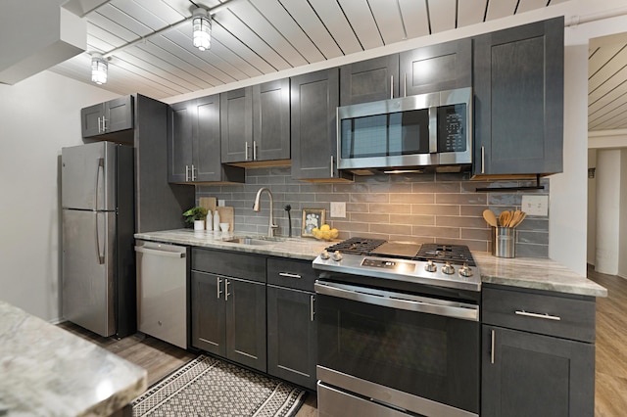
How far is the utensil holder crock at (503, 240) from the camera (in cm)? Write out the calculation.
Edge pixels: (504, 226), (504, 258)
True size ≈ 19.4 cm
Size in the image = 258 − 226 = 32 px
Focal length ≈ 290 px
Depth = focal length × true size ÷ size in the image = 290 × 19.4 ÷ 32 = 175.8 cm
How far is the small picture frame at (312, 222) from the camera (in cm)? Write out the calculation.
Edge pixels: (312, 208), (312, 237)
True size ≈ 26.0 cm
Size in the image = 237 − 208 = 29 px
Depth = focal length × true size ÷ size in the image = 290 × 26.0 ÷ 29 = 260.0 cm
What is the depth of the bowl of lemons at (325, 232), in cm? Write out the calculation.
Edge pixels: (311, 230), (338, 234)
True size ≈ 22.3 cm
Size in the image = √((338 − 311)² + (234 − 230)²) = 27 px
Depth = focal length × true size ÷ size in the image = 290 × 22.3 ÷ 27 = 239.5 cm
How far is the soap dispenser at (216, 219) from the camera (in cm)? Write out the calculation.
Edge pixels: (216, 210), (216, 231)
True size ≈ 22.4 cm
Size in the image = 231 − 210 = 21 px
Depth = focal length × true size ÷ size in the image = 290 × 22.4 ÷ 21 = 309.3 cm
